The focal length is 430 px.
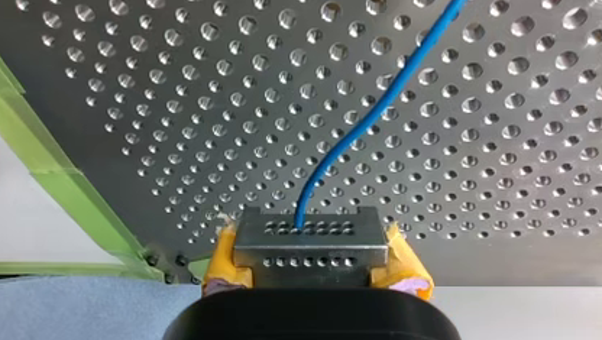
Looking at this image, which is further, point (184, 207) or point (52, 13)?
point (184, 207)

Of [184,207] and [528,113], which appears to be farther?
[184,207]

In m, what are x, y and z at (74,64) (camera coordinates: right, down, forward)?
(-0.125, -0.058, 0.244)

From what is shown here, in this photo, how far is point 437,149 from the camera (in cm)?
25.2

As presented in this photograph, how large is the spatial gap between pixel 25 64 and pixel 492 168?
27.4 centimetres

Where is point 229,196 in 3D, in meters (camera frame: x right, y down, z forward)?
(-0.052, 0.019, 0.314)

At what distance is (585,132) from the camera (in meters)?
0.227

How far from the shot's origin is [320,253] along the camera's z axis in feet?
0.371

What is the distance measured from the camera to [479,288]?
35.1 centimetres

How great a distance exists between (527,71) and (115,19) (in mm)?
202

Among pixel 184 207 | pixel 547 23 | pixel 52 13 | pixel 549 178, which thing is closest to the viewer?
pixel 547 23

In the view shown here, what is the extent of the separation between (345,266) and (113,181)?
25.2 cm

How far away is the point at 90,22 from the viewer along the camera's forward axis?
223 mm

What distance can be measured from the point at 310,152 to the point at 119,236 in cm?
20.3

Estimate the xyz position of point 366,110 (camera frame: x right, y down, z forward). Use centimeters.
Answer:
(3.6, -3.2, 23.8)

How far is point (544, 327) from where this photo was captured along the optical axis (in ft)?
1.249

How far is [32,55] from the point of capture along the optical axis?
0.800 ft

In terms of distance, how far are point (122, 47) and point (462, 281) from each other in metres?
0.294

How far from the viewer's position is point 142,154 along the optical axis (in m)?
0.291

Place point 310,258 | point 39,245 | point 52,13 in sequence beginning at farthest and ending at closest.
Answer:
point 39,245 → point 52,13 → point 310,258

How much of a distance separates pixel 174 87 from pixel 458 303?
28.9cm

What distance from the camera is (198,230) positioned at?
34.9 cm
